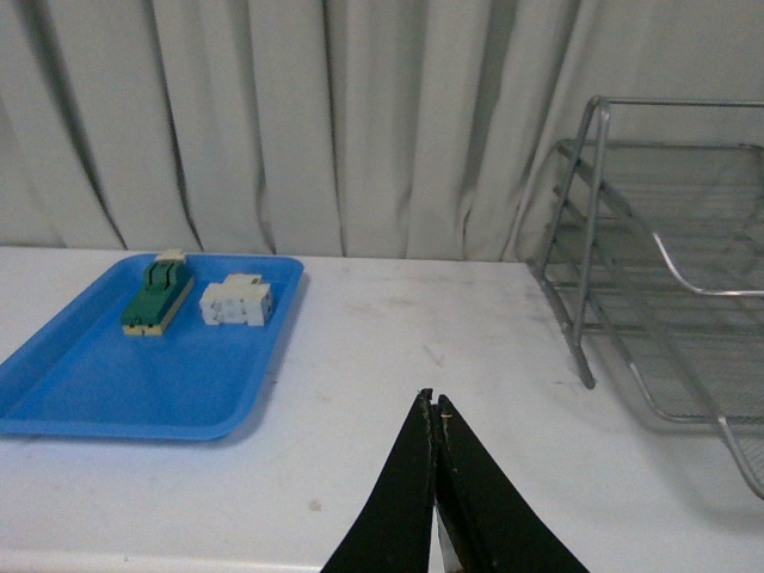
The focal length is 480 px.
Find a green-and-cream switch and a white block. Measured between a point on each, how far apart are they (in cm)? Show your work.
Green-and-cream switch: at (159, 300), depth ≈ 57.2 cm
White block: at (236, 302), depth ≈ 55.6 cm
Offset in the image plane ≈ 9.9 cm
Depth offset = 57.2 - 55.6 = 1.6 cm
Distance = √(offset in the image plane² + depth offset²) = √(9.9² + 1.6²) = 10.0 cm
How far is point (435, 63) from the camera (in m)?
0.552
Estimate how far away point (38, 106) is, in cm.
59.0
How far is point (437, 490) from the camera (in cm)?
8.1
